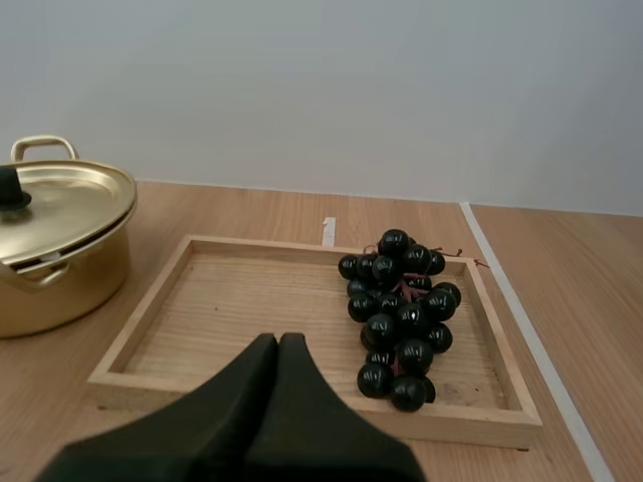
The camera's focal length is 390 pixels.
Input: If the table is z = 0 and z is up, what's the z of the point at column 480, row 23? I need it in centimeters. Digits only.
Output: 19.5
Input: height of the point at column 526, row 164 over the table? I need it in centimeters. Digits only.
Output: 5.6
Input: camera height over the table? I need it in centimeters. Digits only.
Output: 22.2
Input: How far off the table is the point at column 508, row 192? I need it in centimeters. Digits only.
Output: 1.9
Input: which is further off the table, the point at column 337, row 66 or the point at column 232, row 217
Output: point at column 337, row 66
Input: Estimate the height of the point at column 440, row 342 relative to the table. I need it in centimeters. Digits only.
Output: 3.8
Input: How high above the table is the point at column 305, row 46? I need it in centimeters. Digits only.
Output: 16.5
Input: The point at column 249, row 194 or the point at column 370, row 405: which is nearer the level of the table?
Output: point at column 249, row 194
